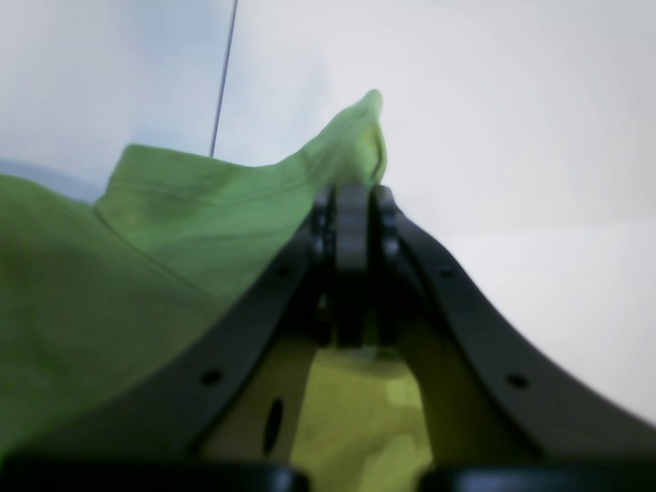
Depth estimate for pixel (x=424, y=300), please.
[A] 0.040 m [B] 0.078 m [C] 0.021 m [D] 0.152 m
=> B
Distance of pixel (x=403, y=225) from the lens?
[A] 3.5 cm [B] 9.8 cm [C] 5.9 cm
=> B
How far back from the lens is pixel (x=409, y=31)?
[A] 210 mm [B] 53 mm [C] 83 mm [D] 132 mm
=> A
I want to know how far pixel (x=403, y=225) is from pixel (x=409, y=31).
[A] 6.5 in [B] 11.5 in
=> A
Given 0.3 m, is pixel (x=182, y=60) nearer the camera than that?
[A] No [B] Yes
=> B
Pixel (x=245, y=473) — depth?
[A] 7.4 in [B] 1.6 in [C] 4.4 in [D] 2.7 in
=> B
